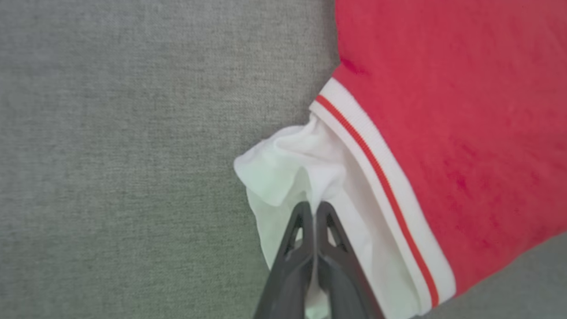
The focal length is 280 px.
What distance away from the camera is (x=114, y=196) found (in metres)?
0.13

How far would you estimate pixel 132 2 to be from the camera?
0.14 meters

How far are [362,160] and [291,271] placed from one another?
2.72 inches

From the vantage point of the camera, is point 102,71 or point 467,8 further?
point 467,8

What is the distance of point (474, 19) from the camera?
0.17m

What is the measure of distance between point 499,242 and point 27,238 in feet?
0.74

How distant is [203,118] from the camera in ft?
0.45

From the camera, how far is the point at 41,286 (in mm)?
122

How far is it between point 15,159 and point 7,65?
41 mm

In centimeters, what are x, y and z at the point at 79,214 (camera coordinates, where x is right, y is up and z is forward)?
(-8.5, -2.3, 12.6)

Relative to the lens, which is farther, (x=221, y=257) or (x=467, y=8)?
(x=467, y=8)

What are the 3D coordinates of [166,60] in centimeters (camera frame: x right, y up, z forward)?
(-5.3, 4.5, 13.6)

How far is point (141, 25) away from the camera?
0.450 feet

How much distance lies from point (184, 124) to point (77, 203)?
0.178 feet

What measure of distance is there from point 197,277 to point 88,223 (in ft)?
0.17

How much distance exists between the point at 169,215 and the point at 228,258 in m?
0.03

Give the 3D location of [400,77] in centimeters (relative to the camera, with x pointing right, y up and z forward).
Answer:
(6.4, 4.5, 15.0)

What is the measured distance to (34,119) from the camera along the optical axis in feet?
0.42

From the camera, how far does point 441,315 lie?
0.477ft

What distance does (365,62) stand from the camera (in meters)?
0.14
